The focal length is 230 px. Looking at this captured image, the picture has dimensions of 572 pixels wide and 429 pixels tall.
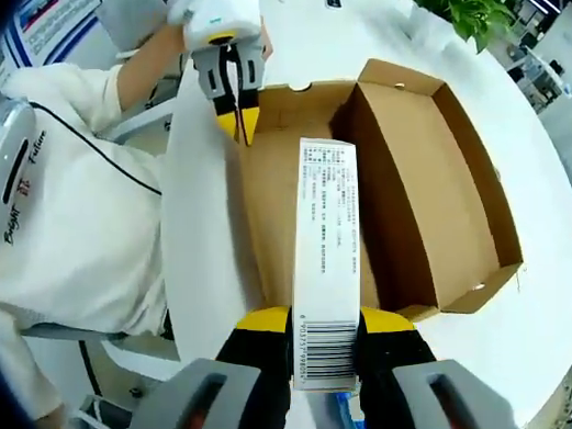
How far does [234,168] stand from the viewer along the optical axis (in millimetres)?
316

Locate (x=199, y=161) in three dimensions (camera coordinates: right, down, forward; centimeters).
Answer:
(-13.0, -7.5, 31.9)

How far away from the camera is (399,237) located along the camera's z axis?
0.23m

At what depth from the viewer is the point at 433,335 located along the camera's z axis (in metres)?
0.24

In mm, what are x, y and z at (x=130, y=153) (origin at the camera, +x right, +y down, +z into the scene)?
(-294, -107, 347)

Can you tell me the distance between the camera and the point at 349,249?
0.09 metres

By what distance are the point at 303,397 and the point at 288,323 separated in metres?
0.23

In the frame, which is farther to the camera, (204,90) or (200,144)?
(200,144)

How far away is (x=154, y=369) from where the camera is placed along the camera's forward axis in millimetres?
291

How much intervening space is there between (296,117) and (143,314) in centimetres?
39.0

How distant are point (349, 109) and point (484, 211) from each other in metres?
0.24

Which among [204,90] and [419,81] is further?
[419,81]

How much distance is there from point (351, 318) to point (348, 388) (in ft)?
0.12

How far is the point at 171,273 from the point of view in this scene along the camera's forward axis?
270mm

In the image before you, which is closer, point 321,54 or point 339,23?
point 321,54

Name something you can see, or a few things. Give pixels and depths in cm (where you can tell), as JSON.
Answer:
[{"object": "shoe box", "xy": [430, 211], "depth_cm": 20.7}, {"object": "white rectangular pack", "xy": [325, 266], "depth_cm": 9.2}, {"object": "white tabletop", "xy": [563, 222]}]

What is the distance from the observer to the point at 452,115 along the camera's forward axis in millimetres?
260

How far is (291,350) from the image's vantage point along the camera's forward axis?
84 millimetres
